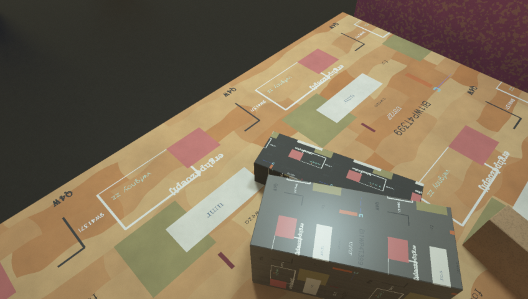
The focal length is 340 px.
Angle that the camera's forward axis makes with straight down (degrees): 40 deg
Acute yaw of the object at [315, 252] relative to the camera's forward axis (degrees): 78 deg
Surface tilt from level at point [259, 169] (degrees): 90 deg
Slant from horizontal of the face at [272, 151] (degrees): 0 deg
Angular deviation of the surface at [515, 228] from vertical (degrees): 90 deg
